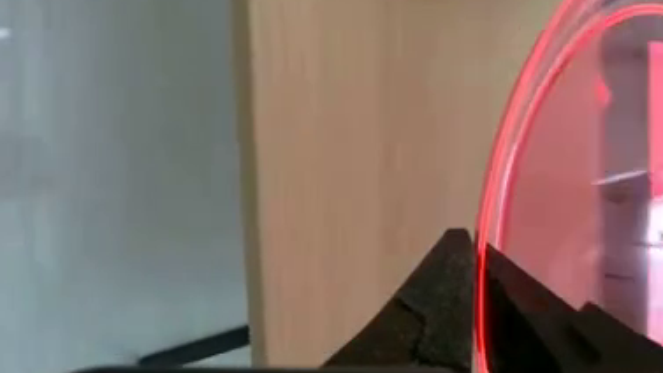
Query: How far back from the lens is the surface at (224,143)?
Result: Roughly 319 millimeters
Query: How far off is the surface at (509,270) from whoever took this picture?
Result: Roughly 84 millimeters
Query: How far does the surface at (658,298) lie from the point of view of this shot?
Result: Roughly 135 millimeters
